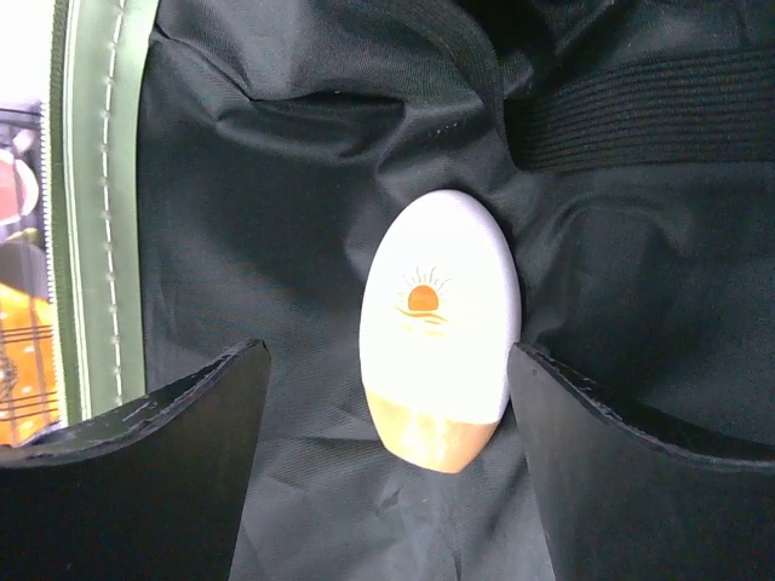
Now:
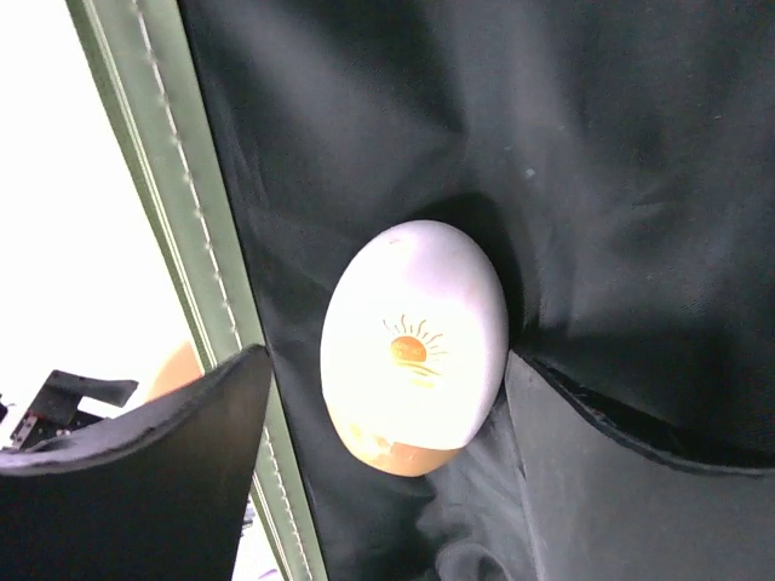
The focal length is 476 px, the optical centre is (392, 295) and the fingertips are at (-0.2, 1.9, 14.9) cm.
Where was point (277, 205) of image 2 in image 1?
[183, 337]
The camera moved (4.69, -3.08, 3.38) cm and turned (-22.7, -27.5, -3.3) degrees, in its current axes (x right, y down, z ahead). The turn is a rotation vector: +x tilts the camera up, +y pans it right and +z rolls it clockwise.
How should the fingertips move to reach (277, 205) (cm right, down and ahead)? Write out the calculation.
In image 1: (183, 337)
Lens distortion: small
Corrected for the turn = (183, 337) rotated by (22.7, 27.5, 3.3) degrees = (426, 139)
Disparity in x = 426 − 277 = 149 px
Pixels from centre = 426 − 392 = 34 px
Depth = (focal length × move right − pixels from centre × move ahead) ÷ disparity = (476 × 4.69 − 34 × 3.38) ÷ 149 = (2232.44 − 114.92) ÷ 149 = 2117.52 ÷ 149 = 14.2 cm
Right of the camera = (x − centre x) × depth ÷ focal length = (277 − 392) × 14.2 ÷ 476 = -3.4 cm
Down from the camera = (y − centre y) × depth ÷ focal length = (205 − 295) × 14.2 ÷ 476 = -2.7 cm
Offset = (right, down, depth) − fingertips = (-3.4, -2.7, 14.2) − (-0.2, 1.9, 14.9) = (-3.2, -4.6, -0.7) cm
Would closing now pinch that exact spot? no
